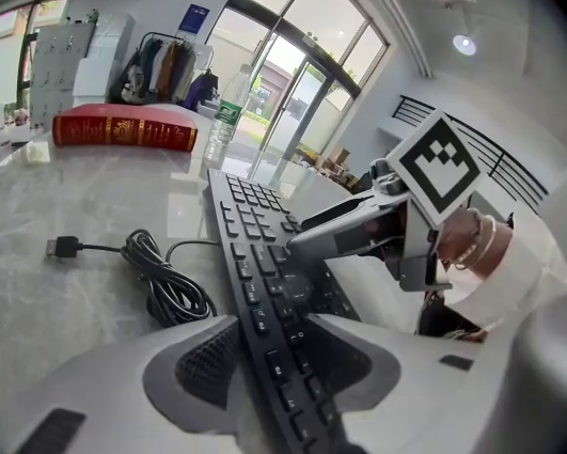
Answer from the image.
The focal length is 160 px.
the surface at (150, 327) depth value - 0.07 metres.
more distant: the surface at (216, 136) or the surface at (351, 111) - The surface at (351, 111).
farther target (the surface at (323, 244), the surface at (180, 121)) - The surface at (180, 121).
